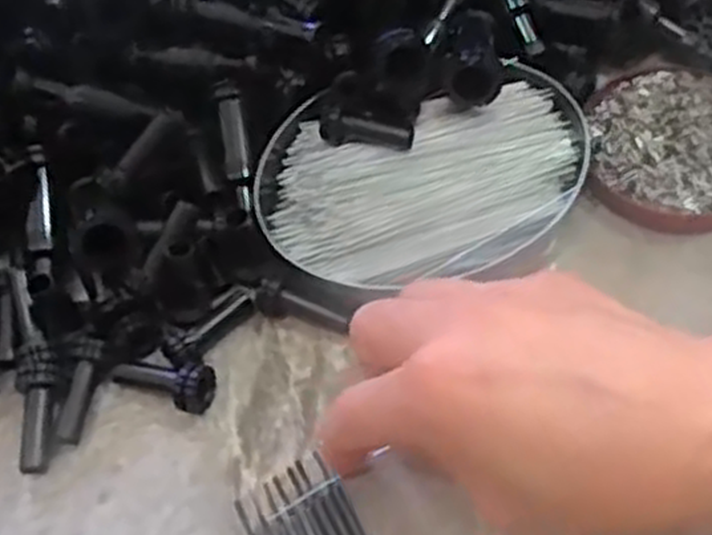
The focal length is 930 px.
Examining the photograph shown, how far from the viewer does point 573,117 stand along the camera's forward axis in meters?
0.383

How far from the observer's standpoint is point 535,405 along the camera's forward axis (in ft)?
0.817

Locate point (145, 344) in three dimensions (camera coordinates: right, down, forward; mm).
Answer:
(-80, 29, 359)

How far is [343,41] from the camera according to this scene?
0.392m

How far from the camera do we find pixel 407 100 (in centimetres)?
37.4

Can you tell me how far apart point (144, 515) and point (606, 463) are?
17.0 cm

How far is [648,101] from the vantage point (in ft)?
1.291

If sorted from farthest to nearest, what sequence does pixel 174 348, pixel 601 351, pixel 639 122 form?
pixel 639 122 > pixel 174 348 > pixel 601 351

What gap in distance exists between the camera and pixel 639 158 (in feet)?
1.234

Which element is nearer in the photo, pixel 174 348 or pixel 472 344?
pixel 472 344

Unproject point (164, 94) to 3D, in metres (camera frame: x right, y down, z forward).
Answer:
(-0.081, -0.073, 0.394)

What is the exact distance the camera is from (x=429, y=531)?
0.318m

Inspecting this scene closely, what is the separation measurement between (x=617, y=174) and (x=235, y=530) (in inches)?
8.01

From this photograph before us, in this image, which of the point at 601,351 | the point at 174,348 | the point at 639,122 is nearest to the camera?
the point at 601,351

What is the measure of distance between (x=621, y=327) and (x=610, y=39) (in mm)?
167

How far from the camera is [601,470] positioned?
243 millimetres

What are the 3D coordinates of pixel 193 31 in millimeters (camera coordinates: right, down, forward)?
(-68, -99, 391)

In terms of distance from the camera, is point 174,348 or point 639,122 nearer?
point 174,348

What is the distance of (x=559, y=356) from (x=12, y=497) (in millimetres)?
205

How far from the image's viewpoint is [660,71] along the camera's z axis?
1.323 feet

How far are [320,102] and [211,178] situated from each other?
2.13 inches

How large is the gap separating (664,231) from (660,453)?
0.157m

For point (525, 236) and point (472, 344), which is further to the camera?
point (525, 236)
